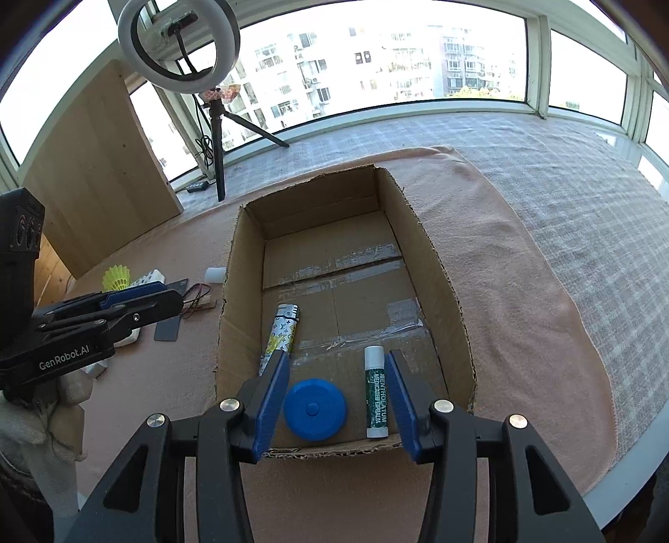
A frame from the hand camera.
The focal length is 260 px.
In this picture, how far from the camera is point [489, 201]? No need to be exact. 28 centimetres
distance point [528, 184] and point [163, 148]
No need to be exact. 77 centimetres
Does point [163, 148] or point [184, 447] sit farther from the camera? point [163, 148]
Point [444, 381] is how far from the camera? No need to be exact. 18 centimetres
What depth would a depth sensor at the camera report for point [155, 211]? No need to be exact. 44 centimetres
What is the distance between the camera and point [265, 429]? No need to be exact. 7 centimetres
